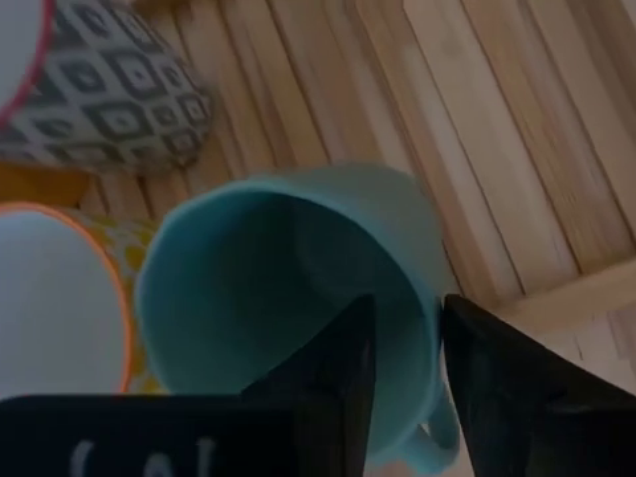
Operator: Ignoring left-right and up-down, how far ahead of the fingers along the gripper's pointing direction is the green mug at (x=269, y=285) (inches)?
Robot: 1.5 inches
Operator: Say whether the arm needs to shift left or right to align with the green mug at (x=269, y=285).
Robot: Left
